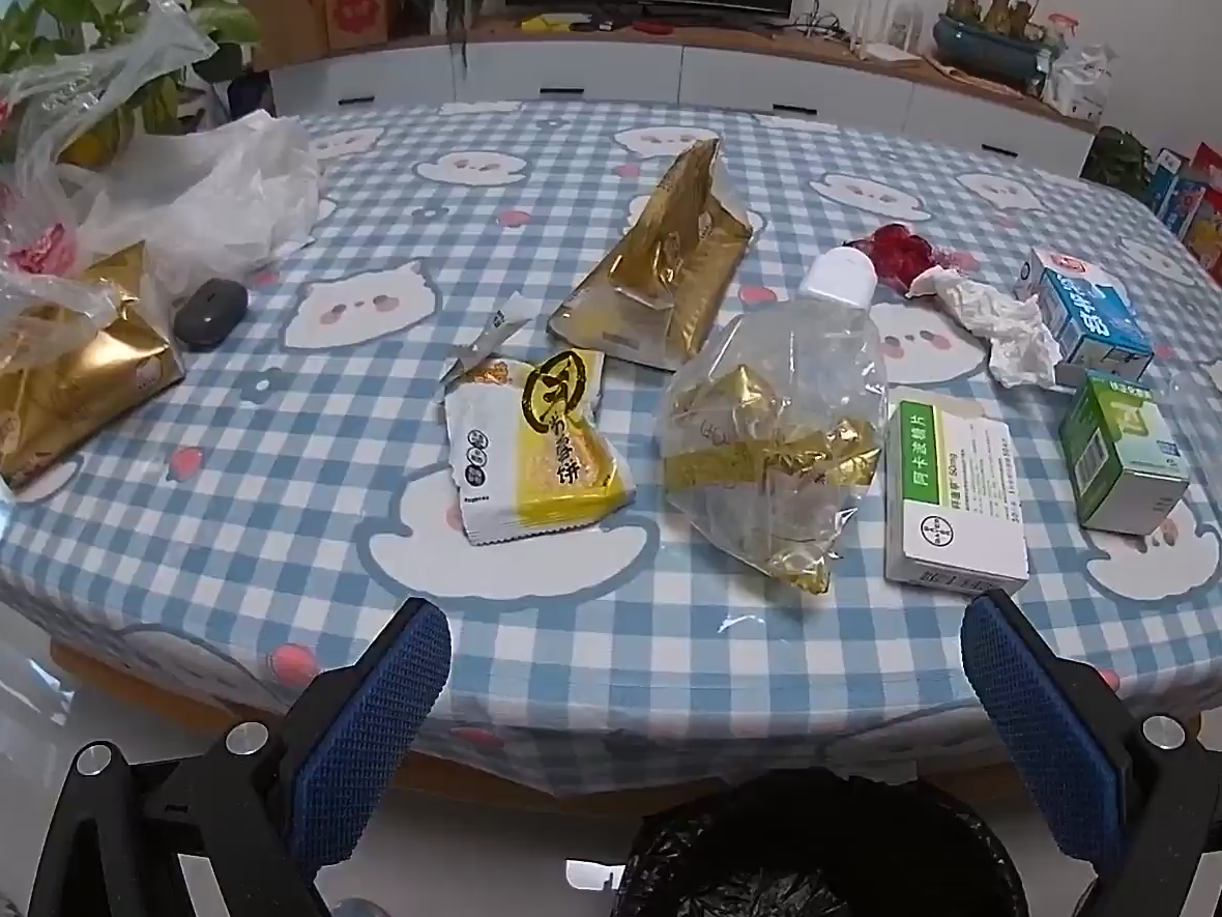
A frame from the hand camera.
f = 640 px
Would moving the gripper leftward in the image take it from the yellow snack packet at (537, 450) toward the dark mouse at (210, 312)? yes
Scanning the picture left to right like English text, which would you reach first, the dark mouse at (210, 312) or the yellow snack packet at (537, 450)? the dark mouse
